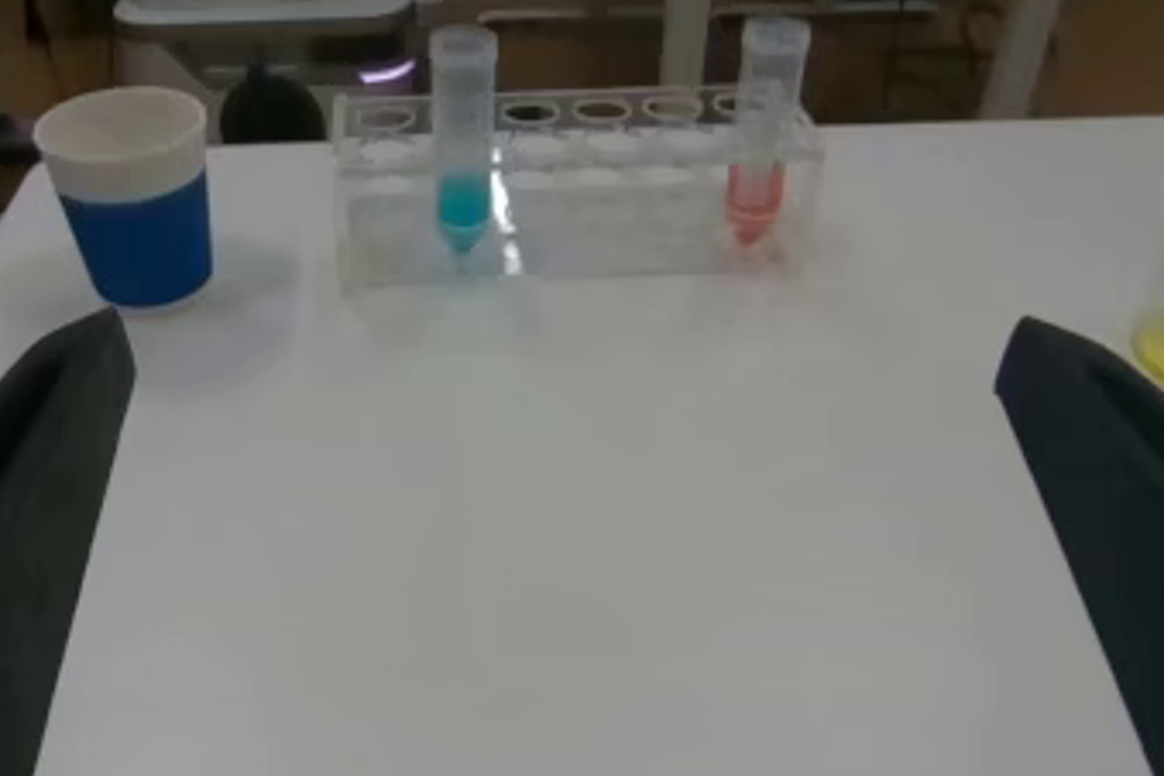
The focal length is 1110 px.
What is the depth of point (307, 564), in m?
0.417
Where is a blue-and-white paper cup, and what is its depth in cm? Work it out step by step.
Pixel: (121, 139)
Edges: (118, 91), (129, 303)
Apparent size = sqrt((129 - 118)^2 + (303 - 91)^2) = 212 px
Physical size ≈ 10.2 cm
Depth = focal length * physical size / apparent size = 1110 * 10.2 / 212 = 53.4 cm
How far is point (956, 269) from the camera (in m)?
0.574
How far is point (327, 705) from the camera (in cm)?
36.8
